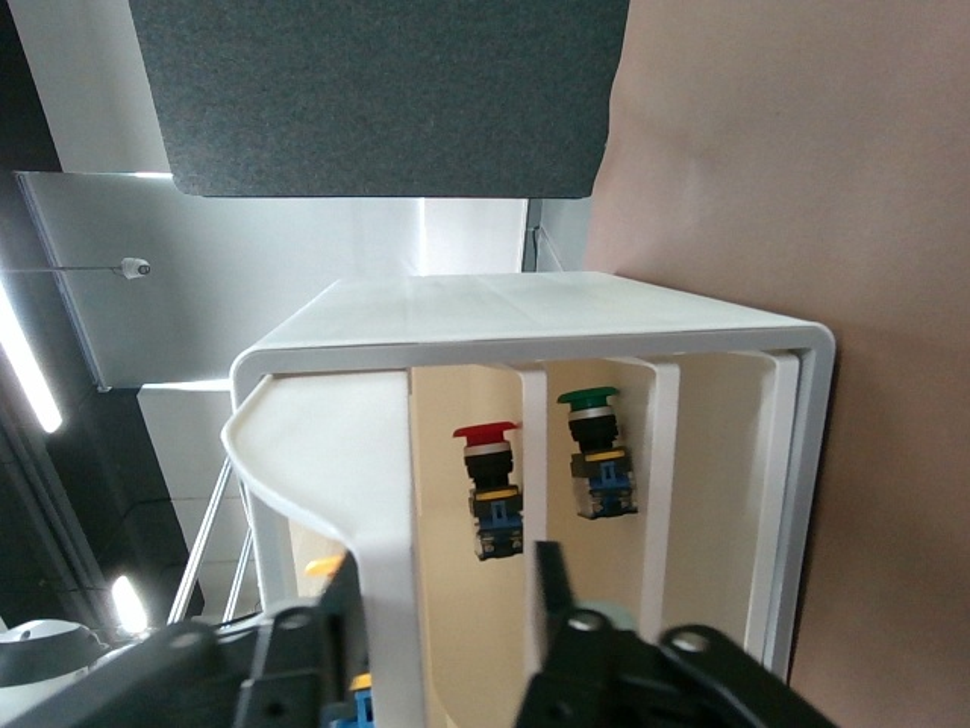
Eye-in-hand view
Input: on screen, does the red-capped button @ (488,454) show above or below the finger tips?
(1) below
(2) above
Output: (2) above
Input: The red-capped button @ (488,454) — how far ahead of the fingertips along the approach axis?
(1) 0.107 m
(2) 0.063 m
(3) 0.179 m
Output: (3) 0.179 m
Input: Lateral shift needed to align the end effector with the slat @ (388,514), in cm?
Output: left: 1.6 cm
